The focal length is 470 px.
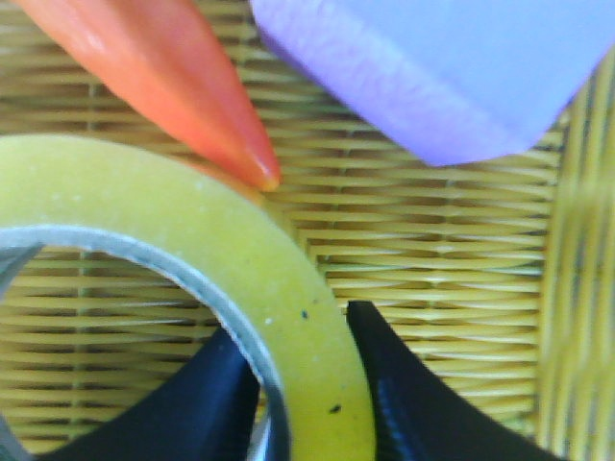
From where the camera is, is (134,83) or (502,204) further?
(502,204)

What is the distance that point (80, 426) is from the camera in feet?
0.467

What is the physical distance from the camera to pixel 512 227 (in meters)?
0.147

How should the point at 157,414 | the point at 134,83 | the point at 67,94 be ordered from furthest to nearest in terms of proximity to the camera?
the point at 67,94
the point at 134,83
the point at 157,414

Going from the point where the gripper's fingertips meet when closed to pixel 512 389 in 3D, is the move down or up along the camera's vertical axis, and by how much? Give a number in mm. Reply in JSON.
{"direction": "down", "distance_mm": 21}

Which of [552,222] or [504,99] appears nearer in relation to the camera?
[504,99]

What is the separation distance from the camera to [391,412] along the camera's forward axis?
0.217 ft

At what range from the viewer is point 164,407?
0.227 feet

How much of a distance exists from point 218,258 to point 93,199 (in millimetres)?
20

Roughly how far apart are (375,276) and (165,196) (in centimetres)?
8.8

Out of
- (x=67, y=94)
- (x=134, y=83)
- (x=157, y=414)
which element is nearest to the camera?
(x=157, y=414)

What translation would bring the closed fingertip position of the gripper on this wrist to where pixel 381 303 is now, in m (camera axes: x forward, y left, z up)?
(0.030, -0.021, 0.006)

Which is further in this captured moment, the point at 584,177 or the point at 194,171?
the point at 584,177

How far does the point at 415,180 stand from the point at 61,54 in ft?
0.355

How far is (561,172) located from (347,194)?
0.066 meters

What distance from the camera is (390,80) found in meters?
0.093

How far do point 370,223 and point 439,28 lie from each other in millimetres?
73

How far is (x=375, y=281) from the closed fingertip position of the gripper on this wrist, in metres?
0.037

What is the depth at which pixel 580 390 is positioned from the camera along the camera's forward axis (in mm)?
139

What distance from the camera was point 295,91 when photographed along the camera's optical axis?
0.138 m

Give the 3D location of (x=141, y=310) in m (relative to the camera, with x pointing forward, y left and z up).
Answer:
(0.140, 0.048, -0.027)

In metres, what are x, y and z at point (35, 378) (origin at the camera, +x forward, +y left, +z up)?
(0.139, 0.079, -0.047)

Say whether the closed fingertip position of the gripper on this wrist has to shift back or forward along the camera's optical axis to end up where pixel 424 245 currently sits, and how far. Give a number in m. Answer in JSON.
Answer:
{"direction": "forward", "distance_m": 0.029}

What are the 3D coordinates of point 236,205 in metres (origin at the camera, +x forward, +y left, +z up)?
(0.074, 0.011, 0.002)

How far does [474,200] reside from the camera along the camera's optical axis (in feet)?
0.482

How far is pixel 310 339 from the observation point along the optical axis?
0.248 ft

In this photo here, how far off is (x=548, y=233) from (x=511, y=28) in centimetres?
8.7
